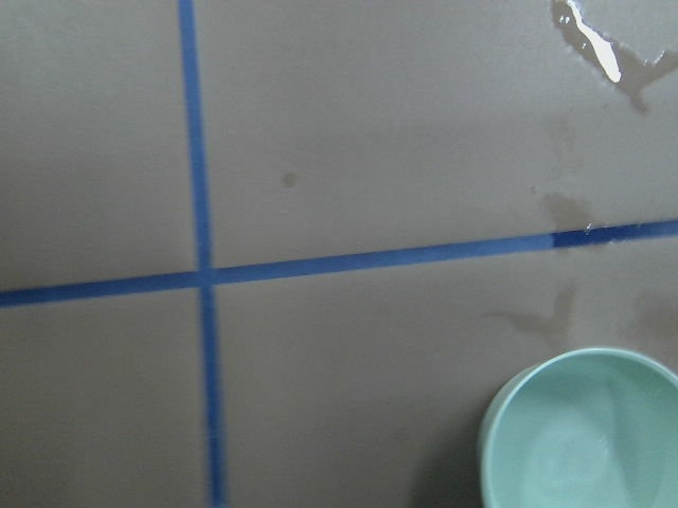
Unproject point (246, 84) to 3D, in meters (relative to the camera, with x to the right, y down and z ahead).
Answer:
(-0.058, -0.107, 0.306)

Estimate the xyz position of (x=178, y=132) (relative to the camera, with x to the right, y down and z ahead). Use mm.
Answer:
(-99, -76, 302)

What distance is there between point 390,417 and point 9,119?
0.29 meters

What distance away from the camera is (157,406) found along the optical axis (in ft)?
0.94

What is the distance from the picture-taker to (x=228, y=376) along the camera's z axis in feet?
0.95

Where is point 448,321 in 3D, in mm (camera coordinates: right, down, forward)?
(65, 39, 296)

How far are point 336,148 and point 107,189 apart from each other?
141 millimetres

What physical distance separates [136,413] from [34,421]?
0.192 ft

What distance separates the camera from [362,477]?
285 mm

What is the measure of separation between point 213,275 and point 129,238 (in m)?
0.06

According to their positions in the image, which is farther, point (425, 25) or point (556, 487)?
point (425, 25)

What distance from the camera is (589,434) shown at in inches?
11.34

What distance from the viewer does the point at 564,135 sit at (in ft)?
1.01

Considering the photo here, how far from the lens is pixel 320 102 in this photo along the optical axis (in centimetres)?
30.6

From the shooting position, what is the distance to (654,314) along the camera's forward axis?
0.979 ft

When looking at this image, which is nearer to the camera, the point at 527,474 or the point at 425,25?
the point at 527,474

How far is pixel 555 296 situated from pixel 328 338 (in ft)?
0.46

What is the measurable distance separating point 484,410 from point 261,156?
0.667 ft

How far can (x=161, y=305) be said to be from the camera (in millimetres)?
292

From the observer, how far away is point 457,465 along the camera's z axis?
0.29m
